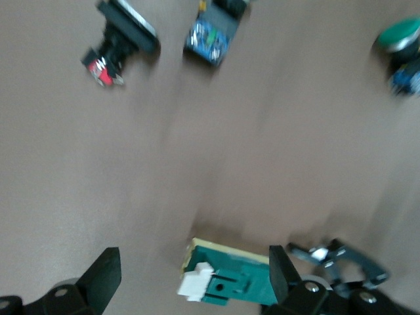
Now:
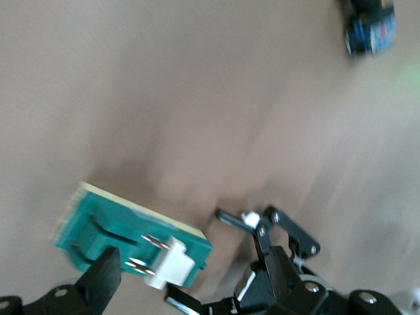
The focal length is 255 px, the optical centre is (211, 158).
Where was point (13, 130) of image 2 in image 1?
[150, 212]
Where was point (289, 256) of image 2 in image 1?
[360, 275]
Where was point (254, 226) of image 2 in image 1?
[320, 259]
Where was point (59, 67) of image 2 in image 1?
[171, 169]
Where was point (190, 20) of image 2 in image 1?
[251, 113]
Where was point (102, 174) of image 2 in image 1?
[204, 230]
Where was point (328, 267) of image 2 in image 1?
[405, 282]
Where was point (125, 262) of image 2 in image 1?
[229, 293]
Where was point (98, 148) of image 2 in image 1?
[200, 214]
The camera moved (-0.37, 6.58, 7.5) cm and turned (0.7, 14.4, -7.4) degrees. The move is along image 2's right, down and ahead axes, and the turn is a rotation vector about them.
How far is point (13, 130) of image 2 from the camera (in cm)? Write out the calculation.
Match in image 1: (150, 212)
Lens distortion: small
With the camera's turn undone = (150, 212) rotated by (-0.7, -14.4, 7.4) degrees = (68, 207)
Shift in y = 207 − 130 = 77 px
Pixels from centre = 207 − 158 = 49 px
Depth = (focal length × move down − pixels from centre × move ahead) ÷ shift = (255 × 6.58 − 49 × 7.5) ÷ 77 = (1677.9 − 367.5) ÷ 77 = 1310.4 ÷ 77 = 17.0 cm
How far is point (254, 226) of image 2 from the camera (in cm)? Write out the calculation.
Match in image 1: (320, 259)
Lens distortion: small
With the camera's turn undone = (320, 259) rotated by (-0.7, -14.4, 7.4) degrees = (238, 264)
Shift in y = 264 − 226 = 38 px
Pixels from centre = 264 − 158 = 106 px
Depth = (focal length × move down − pixels from centre × move ahead) ÷ shift = (255 × 6.58 − 106 × 7.5) ÷ 38 = (1677.9 − 795) ÷ 38 = 882.9 ÷ 38 = 23.2 cm
